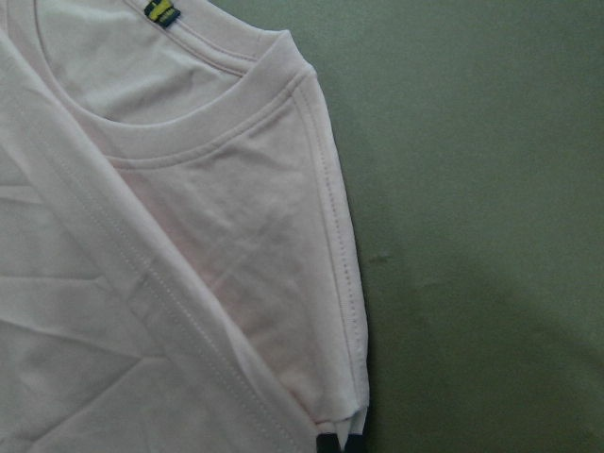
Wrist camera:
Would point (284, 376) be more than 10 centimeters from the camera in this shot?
Yep.
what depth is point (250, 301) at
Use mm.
~177 millimeters.
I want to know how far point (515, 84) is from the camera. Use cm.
~17.1 centimeters.
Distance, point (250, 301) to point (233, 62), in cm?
~10.6 centimeters.
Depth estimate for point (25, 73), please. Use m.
~0.215 meters.
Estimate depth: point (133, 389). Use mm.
~180 millimeters.
